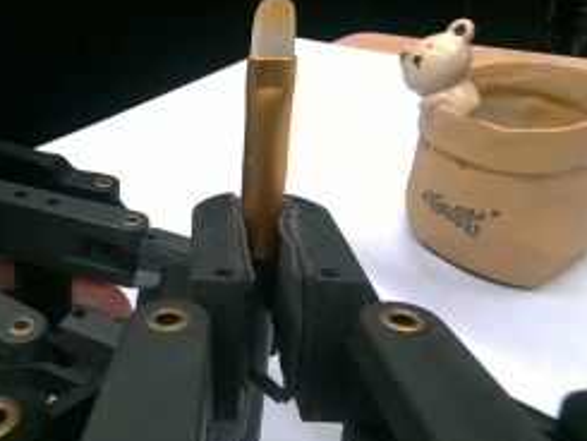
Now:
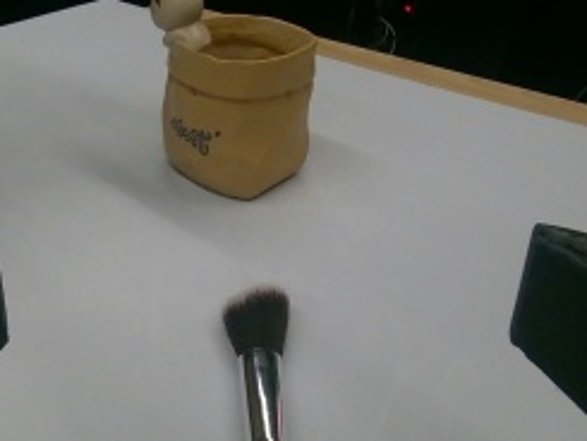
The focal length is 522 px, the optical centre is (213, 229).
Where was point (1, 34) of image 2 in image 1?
[198, 91]
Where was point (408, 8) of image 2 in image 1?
out of view
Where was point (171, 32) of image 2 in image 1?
[430, 95]
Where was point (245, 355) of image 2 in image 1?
out of view
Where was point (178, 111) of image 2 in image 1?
[436, 184]
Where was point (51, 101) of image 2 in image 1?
hidden
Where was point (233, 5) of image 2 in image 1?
[409, 20]
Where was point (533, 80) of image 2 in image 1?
out of view
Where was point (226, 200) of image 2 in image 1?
[497, 287]
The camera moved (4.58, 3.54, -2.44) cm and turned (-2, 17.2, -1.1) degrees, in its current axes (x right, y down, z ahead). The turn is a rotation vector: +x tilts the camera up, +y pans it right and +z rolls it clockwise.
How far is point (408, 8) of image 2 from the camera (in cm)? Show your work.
Same point in image 1: out of view, so can't triangulate
Depth by eye ≈ 176.4 cm
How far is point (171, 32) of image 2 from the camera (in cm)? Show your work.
Same point in image 1: (430, 95)
Lens distortion: small
Corrected for the turn = (430, 95) rotated by (2, -17.2, 1.1) degrees = (266, 88)
Disparity in x = 266 - 171 = 95 px
Pixels from centre = 266 - 213 = 53 px
Depth = (focal length · move right - pixels from centre · move ahead) / disparity = (522 · 4.58 - 53 · (-2.44)) / 95 = (2390.76 - (-129.32)) / 95 = 2520.08 / 95 = 26.5 cm
